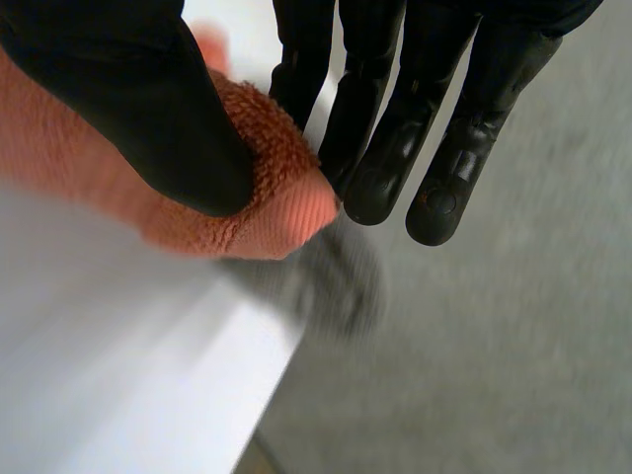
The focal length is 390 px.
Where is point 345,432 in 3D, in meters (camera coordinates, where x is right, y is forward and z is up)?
(0.083, 0.989, -0.506)

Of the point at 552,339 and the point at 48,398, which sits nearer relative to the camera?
the point at 48,398

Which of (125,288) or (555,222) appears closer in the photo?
(125,288)

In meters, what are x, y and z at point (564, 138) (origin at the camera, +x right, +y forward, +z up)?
(0.354, 0.542, 0.134)

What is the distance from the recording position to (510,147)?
0.569 metres

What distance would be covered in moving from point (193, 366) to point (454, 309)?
23.96 inches

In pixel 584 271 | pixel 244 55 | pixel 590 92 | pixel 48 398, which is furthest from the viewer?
pixel 584 271

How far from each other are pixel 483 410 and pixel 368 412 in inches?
10.18

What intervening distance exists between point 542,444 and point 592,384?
0.635 ft

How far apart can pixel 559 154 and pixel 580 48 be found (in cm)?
13.7

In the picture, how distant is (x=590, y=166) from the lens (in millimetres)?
547

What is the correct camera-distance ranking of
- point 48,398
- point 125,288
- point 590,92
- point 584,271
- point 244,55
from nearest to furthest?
1. point 48,398
2. point 125,288
3. point 244,55
4. point 590,92
5. point 584,271

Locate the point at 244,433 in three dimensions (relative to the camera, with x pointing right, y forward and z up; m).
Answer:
(-0.041, 0.231, -0.119)

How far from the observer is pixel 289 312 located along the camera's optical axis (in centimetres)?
30.1

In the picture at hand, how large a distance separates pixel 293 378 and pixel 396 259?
1.463 ft

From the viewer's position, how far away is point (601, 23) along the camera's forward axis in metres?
0.475

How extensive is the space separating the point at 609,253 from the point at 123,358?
2.233 ft

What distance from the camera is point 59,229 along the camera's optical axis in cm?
17.4

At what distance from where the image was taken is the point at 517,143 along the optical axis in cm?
56.4

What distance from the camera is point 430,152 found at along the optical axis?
1.992 ft

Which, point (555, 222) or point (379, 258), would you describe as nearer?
point (555, 222)

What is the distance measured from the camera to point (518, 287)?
2.169 feet

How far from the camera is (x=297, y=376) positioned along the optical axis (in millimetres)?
951
